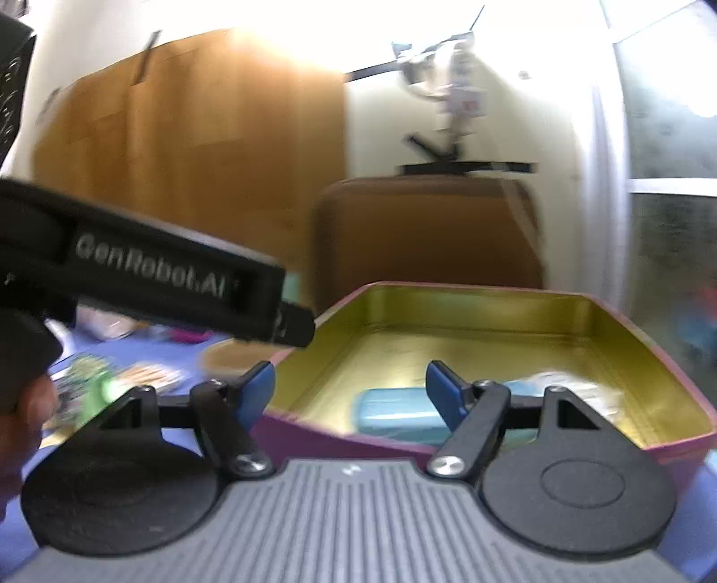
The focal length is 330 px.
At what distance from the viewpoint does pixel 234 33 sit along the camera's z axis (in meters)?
0.430

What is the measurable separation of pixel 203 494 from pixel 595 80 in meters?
0.691

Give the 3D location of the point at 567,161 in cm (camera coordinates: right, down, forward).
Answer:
(38.8, -21.4, 46.1)

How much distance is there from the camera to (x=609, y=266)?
44.3cm

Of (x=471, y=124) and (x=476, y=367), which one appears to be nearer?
(x=476, y=367)

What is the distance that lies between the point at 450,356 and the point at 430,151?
1.020 feet

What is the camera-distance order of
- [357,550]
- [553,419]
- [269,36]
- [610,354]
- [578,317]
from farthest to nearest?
[269,36] > [578,317] > [610,354] > [553,419] > [357,550]

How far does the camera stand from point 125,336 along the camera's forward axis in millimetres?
444

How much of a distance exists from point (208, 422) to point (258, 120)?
1.691 feet

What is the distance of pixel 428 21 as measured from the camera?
0.421m

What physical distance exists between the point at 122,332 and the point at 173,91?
43.6 centimetres

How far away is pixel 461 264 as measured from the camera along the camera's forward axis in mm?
477

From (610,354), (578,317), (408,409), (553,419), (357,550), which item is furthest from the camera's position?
(578,317)

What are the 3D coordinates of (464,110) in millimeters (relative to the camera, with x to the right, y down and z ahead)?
(163, -243, 400)

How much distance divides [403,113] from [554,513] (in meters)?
0.527

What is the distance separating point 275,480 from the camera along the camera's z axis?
50 mm

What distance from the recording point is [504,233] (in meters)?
0.465

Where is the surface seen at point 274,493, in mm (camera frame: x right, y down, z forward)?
(-13, 36, 46)

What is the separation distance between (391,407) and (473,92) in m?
0.427

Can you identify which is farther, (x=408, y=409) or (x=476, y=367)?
(x=476, y=367)

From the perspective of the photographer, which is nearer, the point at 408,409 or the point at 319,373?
the point at 408,409

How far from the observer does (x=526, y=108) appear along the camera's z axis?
0.447 meters

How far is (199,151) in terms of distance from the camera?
0.490 meters
